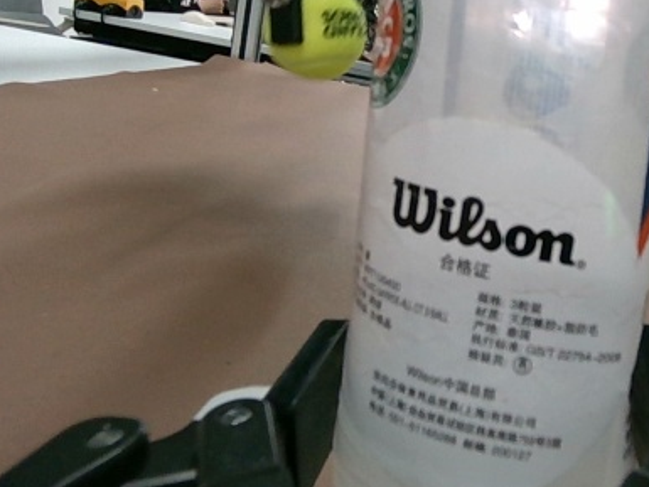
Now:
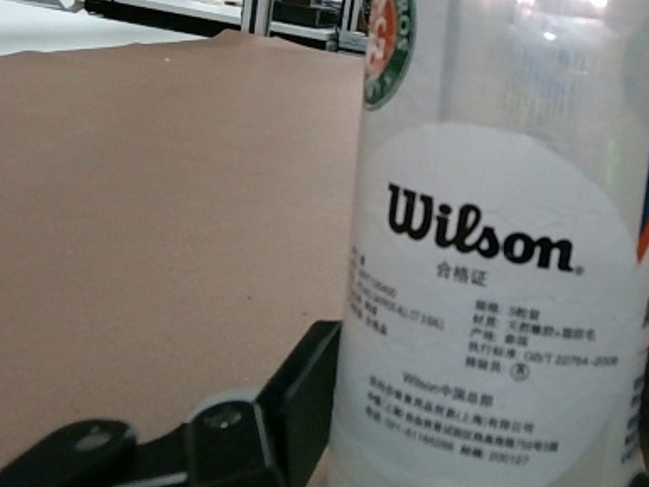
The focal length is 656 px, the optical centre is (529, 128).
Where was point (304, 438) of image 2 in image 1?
on the gripper
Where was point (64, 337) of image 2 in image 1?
[35, 413]
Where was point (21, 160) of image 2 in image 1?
[0, 208]
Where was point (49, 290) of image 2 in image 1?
[22, 358]
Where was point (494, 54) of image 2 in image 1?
moved
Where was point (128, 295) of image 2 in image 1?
[105, 362]
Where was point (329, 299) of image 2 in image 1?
hidden
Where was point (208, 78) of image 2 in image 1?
[195, 109]
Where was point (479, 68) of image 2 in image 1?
moved
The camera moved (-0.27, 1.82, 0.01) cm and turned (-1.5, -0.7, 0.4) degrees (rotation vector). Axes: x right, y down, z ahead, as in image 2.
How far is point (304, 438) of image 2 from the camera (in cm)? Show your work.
In image 1: it moves with the camera, so can't triangulate
Depth ≈ 12.8 cm
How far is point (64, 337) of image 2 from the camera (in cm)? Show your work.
In image 1: (35, 413)
Lens distortion: small
Without the rotation = (35, 413) rotated by (1.5, 0.7, -0.4) degrees = (55, 394)
Parallax in y = 394 - 337 = 57 px
Pixels from centre = 394 - 128 = 266 px
Depth = (focal length * move down - pixels from centre * move ahead) / parallax = (656 * 1.82 - 266 * 0.01) / 57 = (1193.92 - 2.66) / 57 = 1191.26 / 57 = 20.9 cm
